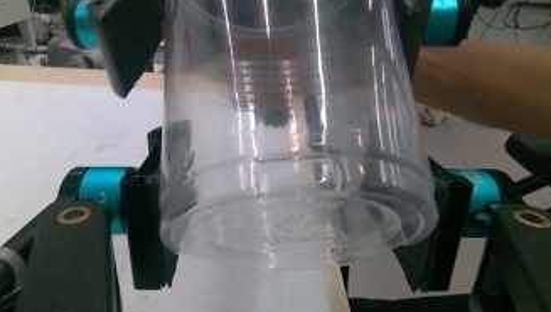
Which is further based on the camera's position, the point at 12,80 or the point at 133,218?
the point at 12,80

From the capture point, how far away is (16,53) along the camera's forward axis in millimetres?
2195

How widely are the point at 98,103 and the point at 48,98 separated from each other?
6.9 centimetres

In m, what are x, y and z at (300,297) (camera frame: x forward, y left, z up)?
(0.254, -0.017, -0.097)

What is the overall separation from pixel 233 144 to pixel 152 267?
39 mm

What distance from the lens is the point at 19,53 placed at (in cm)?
220.4

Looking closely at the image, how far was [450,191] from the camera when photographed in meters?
0.082

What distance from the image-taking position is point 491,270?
7.4 cm

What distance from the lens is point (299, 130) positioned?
6.8 cm

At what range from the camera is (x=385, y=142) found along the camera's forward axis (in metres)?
0.071

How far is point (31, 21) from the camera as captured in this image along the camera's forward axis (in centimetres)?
236.6

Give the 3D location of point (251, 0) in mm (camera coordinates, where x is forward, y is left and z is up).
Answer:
(76, 5, 32)

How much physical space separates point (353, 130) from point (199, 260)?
22.7 cm

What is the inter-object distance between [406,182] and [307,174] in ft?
0.064

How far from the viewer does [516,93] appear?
1.041 ft

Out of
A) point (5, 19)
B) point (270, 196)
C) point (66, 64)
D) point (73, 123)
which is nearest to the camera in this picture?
point (270, 196)

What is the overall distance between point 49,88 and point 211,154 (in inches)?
20.61

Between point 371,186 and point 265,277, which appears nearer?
point 371,186

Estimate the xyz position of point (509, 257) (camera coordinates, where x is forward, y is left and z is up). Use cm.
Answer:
(6.5, -3.9, -1.7)

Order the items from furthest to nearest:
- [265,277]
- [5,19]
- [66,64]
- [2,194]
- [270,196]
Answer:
[5,19], [66,64], [2,194], [265,277], [270,196]

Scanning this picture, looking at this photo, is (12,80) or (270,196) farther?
(12,80)

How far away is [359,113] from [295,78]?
0.014m

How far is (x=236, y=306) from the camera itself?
24.1 centimetres
